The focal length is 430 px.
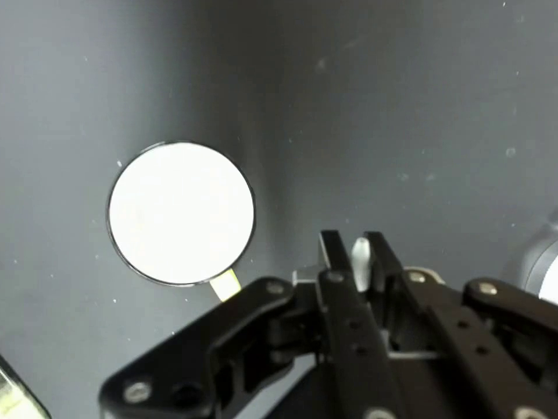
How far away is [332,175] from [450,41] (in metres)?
0.17

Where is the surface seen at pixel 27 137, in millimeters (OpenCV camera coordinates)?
(-196, -56, 331)

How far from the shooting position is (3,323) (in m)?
0.34

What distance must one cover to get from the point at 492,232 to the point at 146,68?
357mm

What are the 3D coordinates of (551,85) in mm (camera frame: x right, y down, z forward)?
(272, -124, 429)

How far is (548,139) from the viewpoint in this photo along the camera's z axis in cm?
43.2

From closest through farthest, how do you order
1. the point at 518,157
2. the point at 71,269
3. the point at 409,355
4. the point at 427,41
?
the point at 409,355 → the point at 71,269 → the point at 427,41 → the point at 518,157

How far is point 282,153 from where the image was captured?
14.76 inches

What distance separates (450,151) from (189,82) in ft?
0.82

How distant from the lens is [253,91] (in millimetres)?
366

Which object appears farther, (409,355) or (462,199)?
(462,199)

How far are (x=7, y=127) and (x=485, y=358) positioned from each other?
0.36 meters

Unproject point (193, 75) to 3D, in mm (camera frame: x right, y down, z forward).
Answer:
(-71, -111, 355)

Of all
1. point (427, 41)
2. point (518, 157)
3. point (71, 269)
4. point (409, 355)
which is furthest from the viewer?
point (518, 157)

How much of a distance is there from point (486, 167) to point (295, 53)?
0.22 m

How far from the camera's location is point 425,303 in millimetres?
111

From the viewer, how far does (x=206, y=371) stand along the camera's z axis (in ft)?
0.29

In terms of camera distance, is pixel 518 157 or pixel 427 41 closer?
pixel 427 41

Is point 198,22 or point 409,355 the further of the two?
point 198,22

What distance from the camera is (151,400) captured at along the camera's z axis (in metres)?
0.08

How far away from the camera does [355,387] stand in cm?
7.5

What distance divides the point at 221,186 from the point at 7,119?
0.19 metres

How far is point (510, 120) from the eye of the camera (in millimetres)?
421
